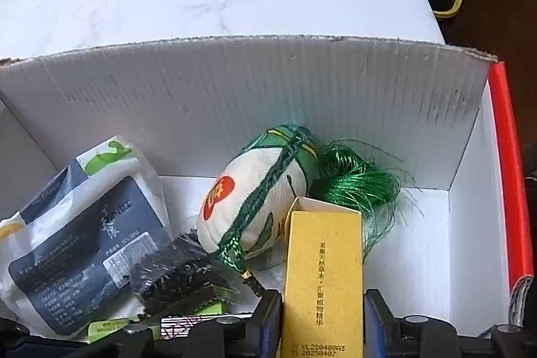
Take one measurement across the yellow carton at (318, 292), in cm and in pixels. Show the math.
Physical size ≈ 2.4 cm
Opposite edges: (285, 291), (362, 295)
Apparent size = √((362 − 285)² + (295 − 291)²) = 77 px
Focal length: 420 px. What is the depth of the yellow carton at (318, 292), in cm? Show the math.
Distance = focal length × physical size ÷ apparent size = 420 × 2.4 ÷ 77 = 13.1 cm
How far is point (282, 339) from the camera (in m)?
0.12
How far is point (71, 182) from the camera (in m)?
0.20
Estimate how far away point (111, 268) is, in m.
0.21
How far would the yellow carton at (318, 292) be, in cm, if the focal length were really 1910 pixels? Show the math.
Distance = focal length × physical size ÷ apparent size = 1910 × 2.4 ÷ 77 = 59.5 cm
